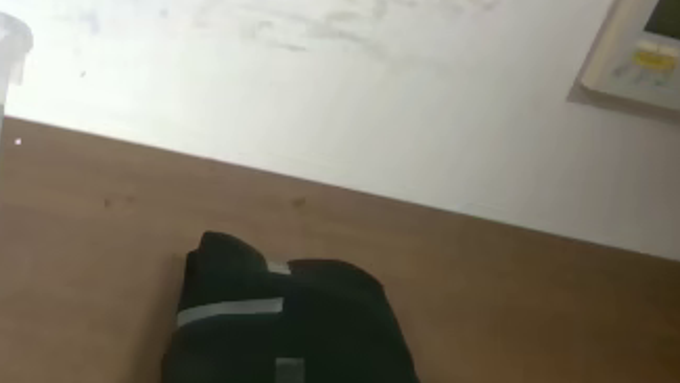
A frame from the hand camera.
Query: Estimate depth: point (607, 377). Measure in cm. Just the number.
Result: 49.0
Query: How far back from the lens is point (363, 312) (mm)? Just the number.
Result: 361
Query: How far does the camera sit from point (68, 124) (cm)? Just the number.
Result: 58.1
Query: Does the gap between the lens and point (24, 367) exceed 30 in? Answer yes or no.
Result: No.
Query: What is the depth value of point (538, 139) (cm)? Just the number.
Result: 65.7
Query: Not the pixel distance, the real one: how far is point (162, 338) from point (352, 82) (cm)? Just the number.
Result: 31.3
